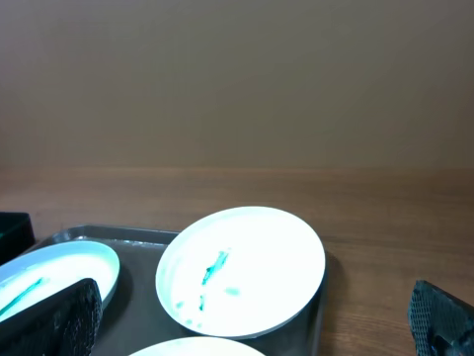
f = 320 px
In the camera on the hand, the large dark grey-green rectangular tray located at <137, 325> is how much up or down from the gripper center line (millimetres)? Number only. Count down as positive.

+199

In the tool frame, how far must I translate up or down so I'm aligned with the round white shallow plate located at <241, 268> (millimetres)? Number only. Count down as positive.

+175

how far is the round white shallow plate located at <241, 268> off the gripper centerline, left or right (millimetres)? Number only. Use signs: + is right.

-17

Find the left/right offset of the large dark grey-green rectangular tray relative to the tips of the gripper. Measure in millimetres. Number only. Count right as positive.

-119

